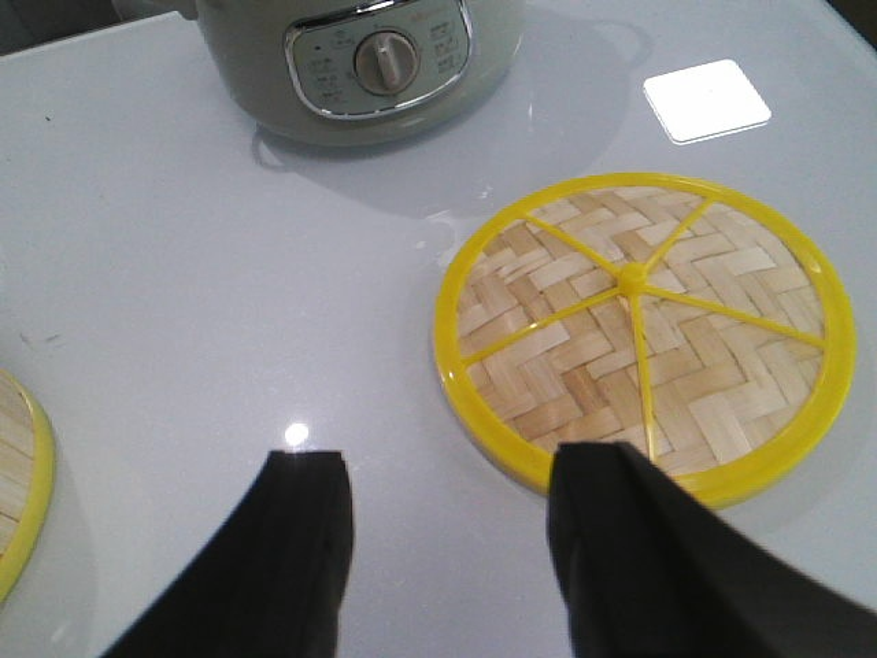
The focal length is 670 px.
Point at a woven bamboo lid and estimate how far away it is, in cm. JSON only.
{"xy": [652, 311], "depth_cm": 35.0}
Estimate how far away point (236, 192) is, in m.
0.514
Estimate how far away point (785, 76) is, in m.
0.492
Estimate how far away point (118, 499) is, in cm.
37.8
